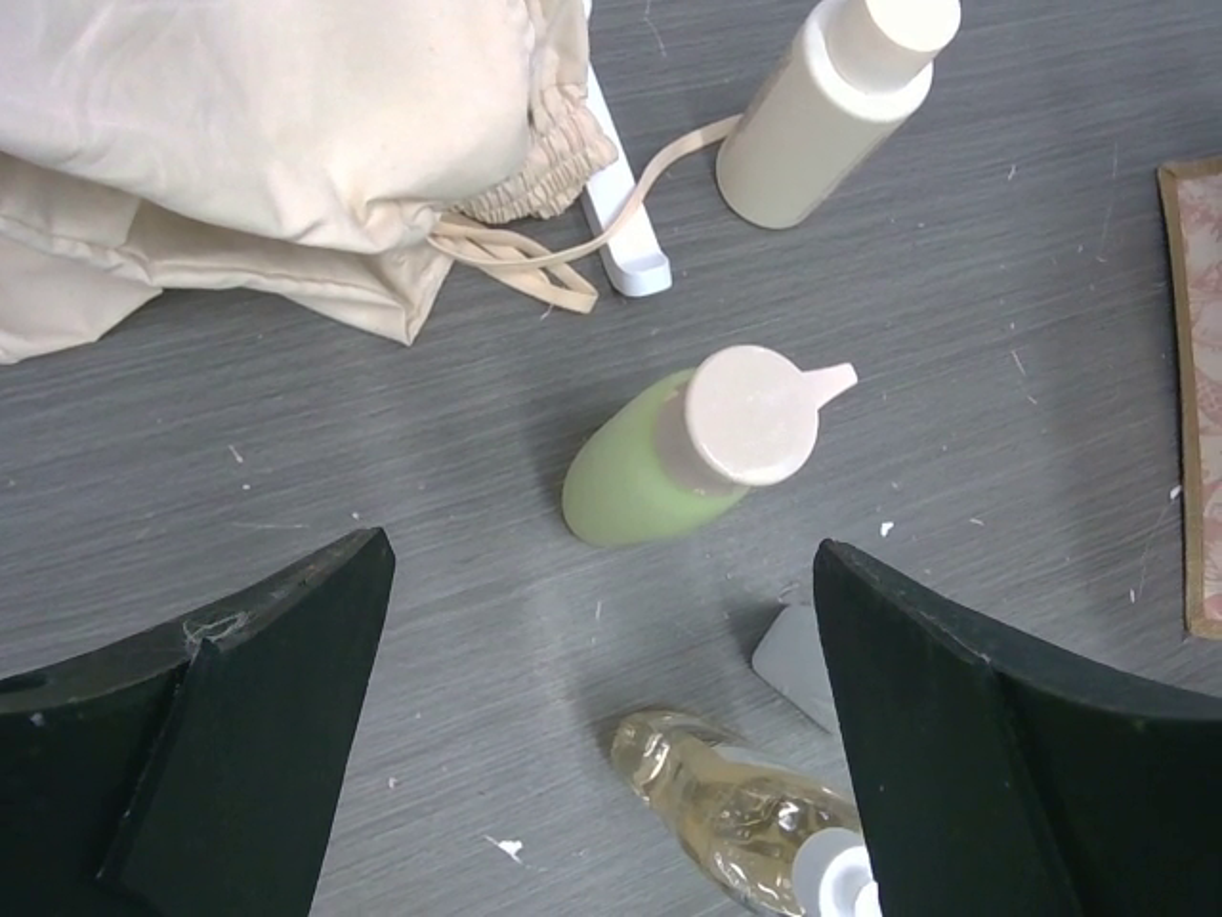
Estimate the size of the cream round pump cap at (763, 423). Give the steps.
True size ≈ 4.7 cm
Endpoints: (750, 486), (778, 353)
Size in the image = √((778 - 750)² + (486 - 353)²) = 136 px
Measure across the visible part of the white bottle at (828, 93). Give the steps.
True size ≈ 6.4 cm
Endpoints: (781, 62), (888, 134)
Size in the image = √((888 - 781)² + (134 - 62)²) = 129 px
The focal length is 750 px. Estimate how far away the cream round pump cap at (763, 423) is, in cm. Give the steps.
Depth = focal length × true size / size in the image = 750 × 4.7 / 136 = 25.9 cm
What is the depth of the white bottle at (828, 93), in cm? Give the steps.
Depth = focal length × true size / size in the image = 750 × 6.4 / 129 = 37.2 cm
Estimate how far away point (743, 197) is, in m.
0.45
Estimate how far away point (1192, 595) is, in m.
0.50
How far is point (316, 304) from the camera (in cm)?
39.0
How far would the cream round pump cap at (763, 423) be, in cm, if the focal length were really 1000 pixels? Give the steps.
Depth = focal length × true size / size in the image = 1000 × 4.7 / 136 = 34.6 cm
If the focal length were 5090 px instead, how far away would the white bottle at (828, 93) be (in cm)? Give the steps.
Depth = focal length × true size / size in the image = 5090 × 6.4 / 129 = 252.5 cm
